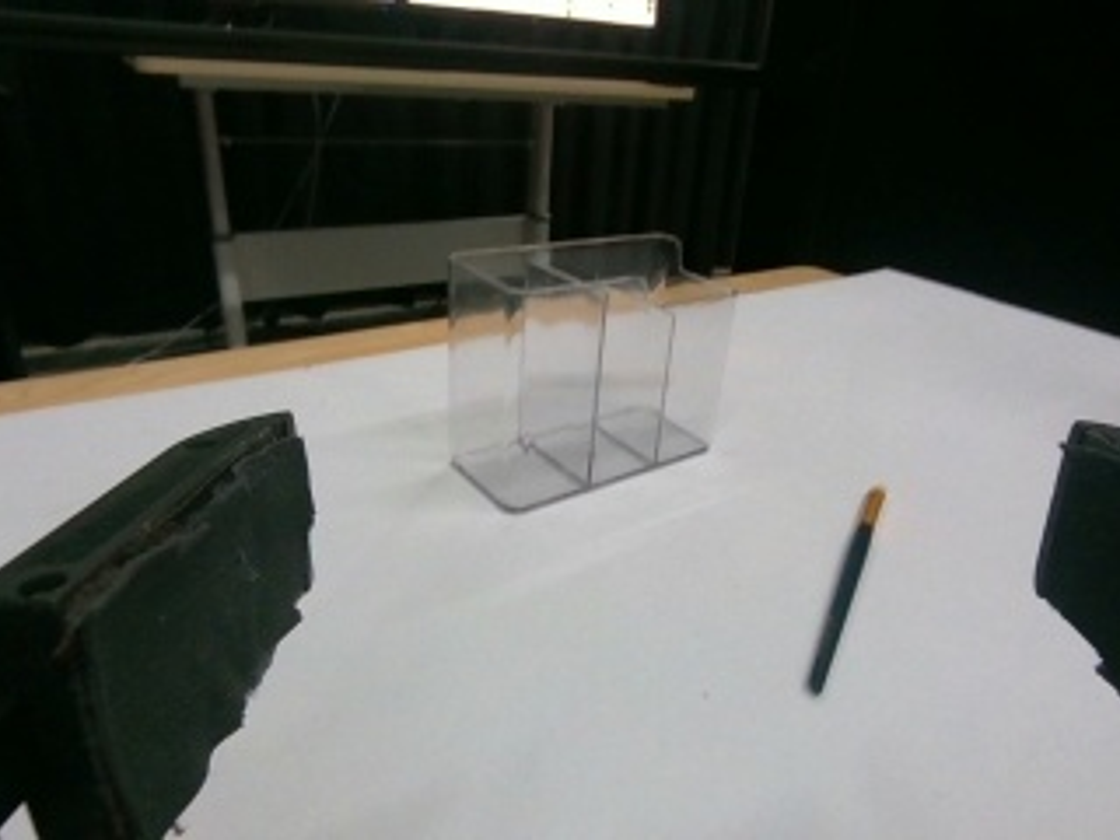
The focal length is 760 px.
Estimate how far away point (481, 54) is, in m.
1.181
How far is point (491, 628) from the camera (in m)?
0.269
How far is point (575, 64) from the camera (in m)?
1.254
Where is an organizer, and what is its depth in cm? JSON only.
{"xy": [589, 337], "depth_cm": 32.2}
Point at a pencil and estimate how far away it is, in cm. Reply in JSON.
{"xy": [873, 502], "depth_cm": 36.0}
